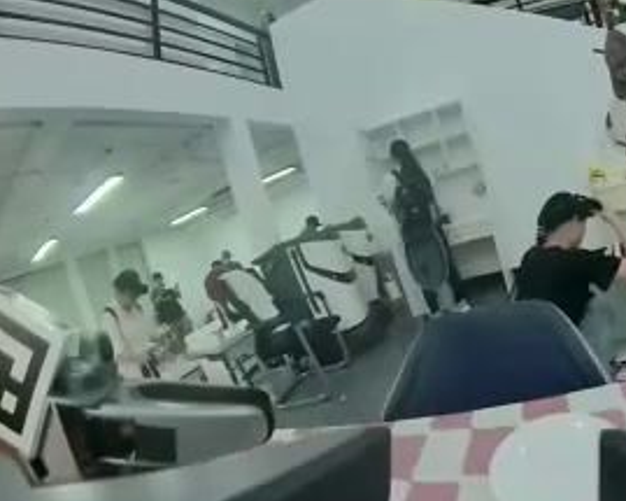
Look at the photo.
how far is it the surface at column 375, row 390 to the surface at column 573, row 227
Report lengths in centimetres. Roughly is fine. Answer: 165 centimetres
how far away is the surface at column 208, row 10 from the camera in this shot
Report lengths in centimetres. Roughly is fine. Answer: 369 centimetres
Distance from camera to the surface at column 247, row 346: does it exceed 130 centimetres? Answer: yes
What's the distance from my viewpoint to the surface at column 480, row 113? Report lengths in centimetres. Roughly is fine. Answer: 298 centimetres
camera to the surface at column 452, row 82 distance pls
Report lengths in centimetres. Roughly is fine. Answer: 308 centimetres
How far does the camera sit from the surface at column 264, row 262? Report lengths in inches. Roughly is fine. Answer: 120 inches
